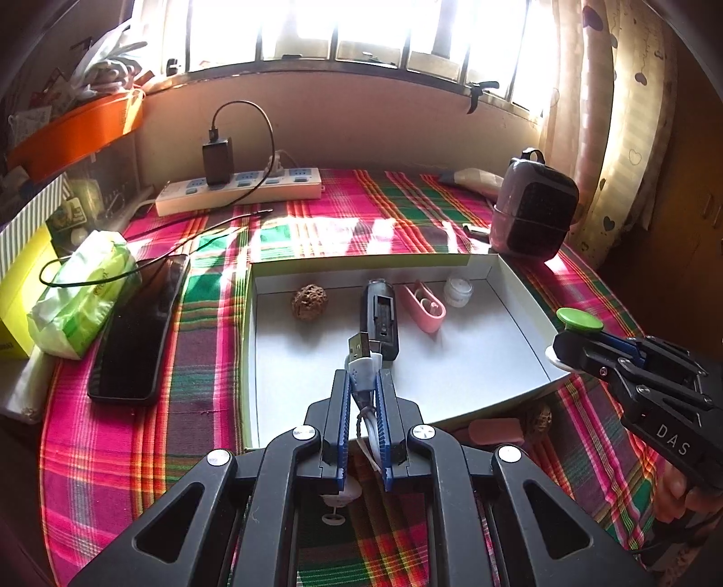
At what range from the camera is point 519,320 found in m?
0.240

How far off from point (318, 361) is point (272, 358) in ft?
0.110

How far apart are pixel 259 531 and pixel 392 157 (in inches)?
23.81

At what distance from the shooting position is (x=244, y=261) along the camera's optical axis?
26.4 centimetres

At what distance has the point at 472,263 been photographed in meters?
0.264

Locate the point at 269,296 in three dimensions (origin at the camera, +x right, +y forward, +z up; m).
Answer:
(-0.079, 0.230, 0.009)

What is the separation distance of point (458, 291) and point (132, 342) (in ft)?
0.939

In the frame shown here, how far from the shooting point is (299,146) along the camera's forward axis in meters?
0.464

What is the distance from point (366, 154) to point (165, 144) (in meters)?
0.409

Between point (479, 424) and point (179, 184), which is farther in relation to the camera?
point (179, 184)

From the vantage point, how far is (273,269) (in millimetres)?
217

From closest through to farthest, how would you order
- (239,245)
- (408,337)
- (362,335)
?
(362,335) < (408,337) < (239,245)

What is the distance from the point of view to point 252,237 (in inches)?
11.61

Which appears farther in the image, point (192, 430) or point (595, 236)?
point (595, 236)

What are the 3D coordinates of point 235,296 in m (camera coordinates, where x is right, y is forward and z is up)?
(-0.111, 0.229, 0.009)

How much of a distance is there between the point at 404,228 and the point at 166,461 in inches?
13.58

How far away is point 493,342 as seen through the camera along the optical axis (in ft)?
0.743

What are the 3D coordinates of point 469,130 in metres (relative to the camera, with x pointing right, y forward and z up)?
(0.242, 0.500, 0.395)

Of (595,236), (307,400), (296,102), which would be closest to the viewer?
(307,400)

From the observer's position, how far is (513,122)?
492mm

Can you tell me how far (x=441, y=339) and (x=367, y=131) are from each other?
45.2 cm

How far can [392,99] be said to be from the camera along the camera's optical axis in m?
0.432
